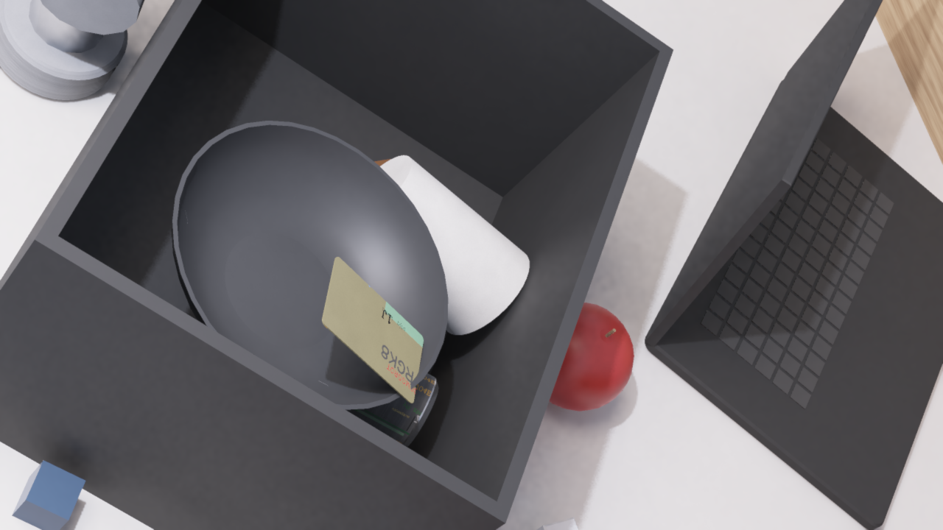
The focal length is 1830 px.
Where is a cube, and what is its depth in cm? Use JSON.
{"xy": [48, 497], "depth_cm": 110.1}
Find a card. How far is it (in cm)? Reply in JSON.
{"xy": [373, 329], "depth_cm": 109.3}
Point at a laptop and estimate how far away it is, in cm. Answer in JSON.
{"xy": [816, 289], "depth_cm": 153.6}
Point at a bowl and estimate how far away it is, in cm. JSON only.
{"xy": [286, 244], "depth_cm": 115.1}
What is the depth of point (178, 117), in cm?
130.4
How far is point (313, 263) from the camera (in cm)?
115.8
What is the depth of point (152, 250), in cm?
124.5
